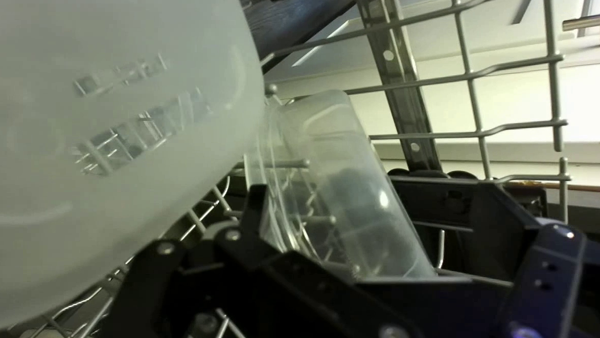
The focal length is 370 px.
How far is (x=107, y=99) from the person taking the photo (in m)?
0.10

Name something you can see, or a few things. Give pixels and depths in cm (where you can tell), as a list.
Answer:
- dishwashing rack (479, 133): 25.2 cm
- bigger pale dish (128, 194): 10.1 cm
- small see-through bowl (355, 184)

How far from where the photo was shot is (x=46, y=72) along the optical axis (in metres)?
0.09

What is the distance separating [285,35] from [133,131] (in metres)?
0.91

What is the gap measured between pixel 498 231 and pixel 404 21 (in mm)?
157

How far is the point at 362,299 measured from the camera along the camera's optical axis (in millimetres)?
79

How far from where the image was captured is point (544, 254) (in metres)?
0.10

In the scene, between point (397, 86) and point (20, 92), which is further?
point (397, 86)

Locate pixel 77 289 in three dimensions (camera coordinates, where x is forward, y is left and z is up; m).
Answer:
(0.092, 0.054, -0.029)

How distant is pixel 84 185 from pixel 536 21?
0.59m

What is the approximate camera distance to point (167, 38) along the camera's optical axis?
120 millimetres

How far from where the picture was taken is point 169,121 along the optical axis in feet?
0.38

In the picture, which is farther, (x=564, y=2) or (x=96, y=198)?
(x=564, y=2)

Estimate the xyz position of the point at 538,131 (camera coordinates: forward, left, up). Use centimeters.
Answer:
(33.0, -21.2, 3.3)

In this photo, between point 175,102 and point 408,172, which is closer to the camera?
point 175,102

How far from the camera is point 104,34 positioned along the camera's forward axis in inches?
4.04

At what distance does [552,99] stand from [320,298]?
0.21 meters

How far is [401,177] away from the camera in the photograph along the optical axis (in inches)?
12.64
